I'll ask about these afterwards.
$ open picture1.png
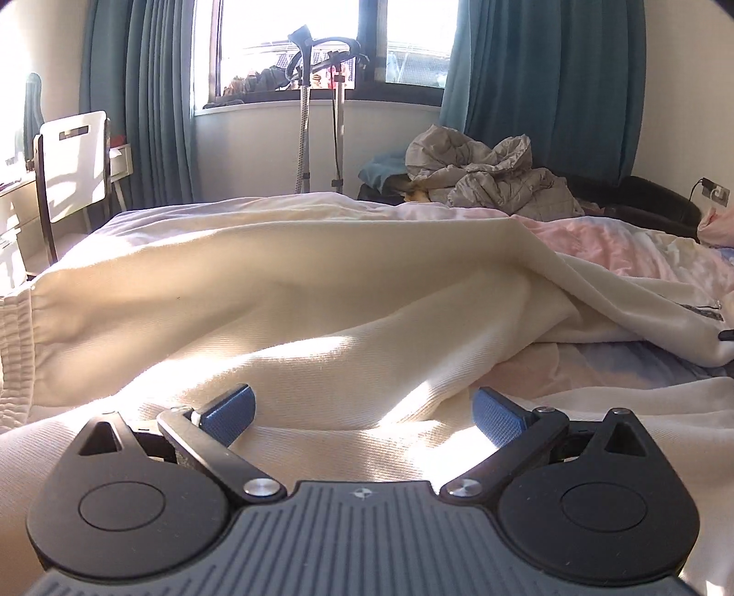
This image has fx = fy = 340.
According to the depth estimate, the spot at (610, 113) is 1313 millimetres from the camera.
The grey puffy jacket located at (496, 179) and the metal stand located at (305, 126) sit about 715 millimetres from each other.
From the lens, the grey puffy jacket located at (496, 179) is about 1115 millimetres away.
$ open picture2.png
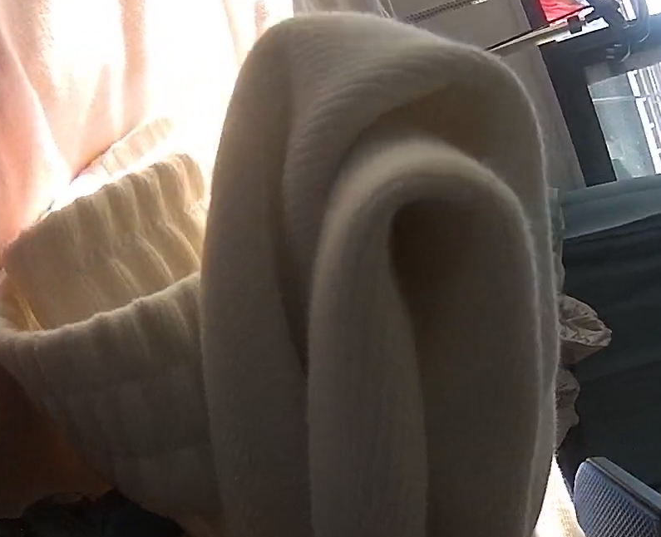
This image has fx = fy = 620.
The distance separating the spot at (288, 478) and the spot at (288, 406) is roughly 10 millimetres.
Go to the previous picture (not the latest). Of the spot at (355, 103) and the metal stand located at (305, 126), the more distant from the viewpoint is the spot at (355, 103).
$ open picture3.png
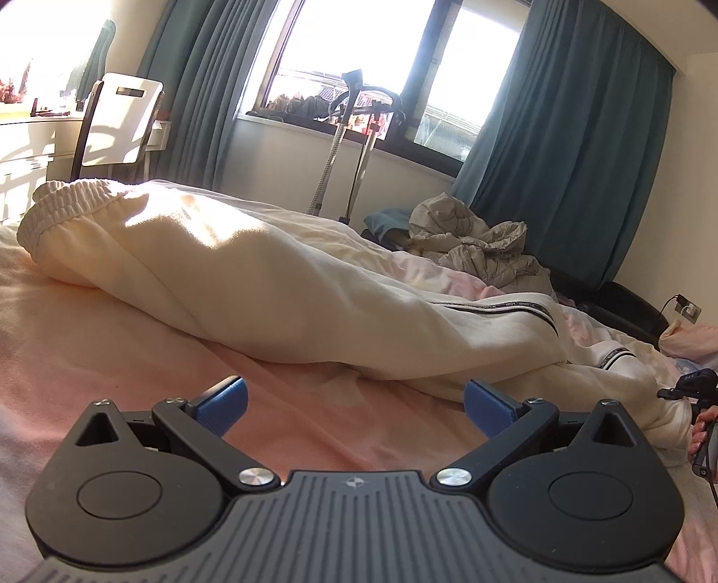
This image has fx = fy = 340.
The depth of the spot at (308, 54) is 1538 millimetres.
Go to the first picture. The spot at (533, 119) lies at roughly 1359 millimetres from the camera.
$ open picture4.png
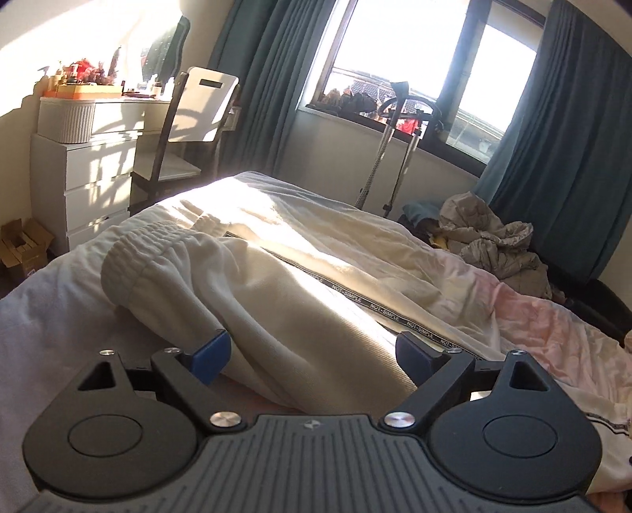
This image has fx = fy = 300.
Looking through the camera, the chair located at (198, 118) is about 1137 millimetres away.
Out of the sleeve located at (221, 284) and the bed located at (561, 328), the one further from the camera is the bed.
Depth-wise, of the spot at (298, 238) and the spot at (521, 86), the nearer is the spot at (298, 238).
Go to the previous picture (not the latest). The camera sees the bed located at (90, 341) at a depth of 179 millimetres.
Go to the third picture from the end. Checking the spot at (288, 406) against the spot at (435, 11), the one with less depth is the spot at (288, 406).
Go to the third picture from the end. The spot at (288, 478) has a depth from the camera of 82 millimetres.
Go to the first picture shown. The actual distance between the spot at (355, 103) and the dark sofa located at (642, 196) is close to 1596 millimetres.
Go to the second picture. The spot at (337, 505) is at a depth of 73 millimetres.
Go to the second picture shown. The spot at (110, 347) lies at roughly 92 millimetres from the camera.
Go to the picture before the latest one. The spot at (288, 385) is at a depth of 239 millimetres.
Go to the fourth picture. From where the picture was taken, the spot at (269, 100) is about 1614 millimetres away.
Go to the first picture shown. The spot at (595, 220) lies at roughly 565 millimetres from the camera.
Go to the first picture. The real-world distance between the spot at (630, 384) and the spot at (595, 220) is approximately 459 millimetres.
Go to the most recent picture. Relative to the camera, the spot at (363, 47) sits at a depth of 1571 millimetres.
